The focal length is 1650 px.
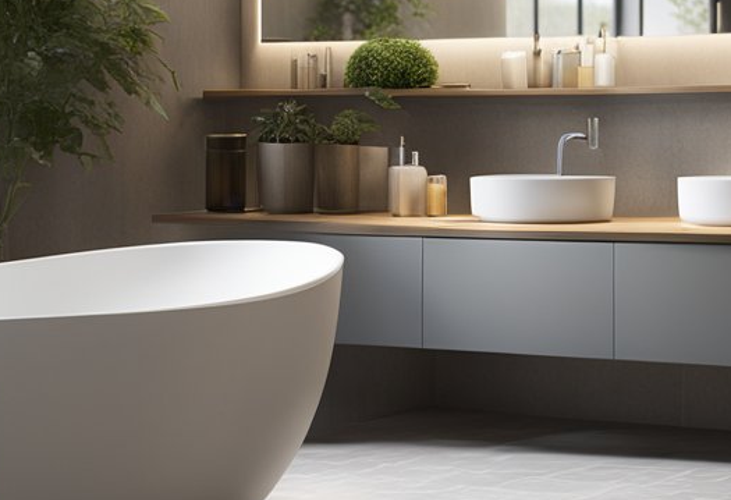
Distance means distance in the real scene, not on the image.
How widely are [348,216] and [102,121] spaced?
3.60 ft

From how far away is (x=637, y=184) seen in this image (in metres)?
5.94

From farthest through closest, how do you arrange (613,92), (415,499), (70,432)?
1. (613,92)
2. (415,499)
3. (70,432)

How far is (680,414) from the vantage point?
6.01m

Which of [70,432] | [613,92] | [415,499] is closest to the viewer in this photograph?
[70,432]

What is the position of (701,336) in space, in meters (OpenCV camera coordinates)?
(1.01, 0.26, 5.10)

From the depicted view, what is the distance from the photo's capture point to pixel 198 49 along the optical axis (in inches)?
249

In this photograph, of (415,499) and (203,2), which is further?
(203,2)

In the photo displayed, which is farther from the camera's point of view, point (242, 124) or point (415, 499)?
point (242, 124)

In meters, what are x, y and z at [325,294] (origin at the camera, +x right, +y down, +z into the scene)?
(-0.11, 0.12, 4.31)

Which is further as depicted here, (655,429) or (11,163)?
(655,429)

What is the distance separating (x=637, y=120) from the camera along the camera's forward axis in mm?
5929

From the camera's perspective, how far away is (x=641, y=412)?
608 centimetres

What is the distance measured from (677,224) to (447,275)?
2.48ft

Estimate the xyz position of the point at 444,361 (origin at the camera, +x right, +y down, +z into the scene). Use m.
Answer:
(0.30, 0.43, 6.43)

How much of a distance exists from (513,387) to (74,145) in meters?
2.13

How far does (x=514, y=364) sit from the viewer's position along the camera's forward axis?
249 inches

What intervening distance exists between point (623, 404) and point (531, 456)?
2.69 feet

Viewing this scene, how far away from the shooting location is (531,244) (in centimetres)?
532

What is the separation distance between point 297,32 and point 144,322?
9.95 ft

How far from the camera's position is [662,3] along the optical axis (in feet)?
19.0

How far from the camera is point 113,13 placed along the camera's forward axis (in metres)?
5.18

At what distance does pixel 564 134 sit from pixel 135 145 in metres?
1.57
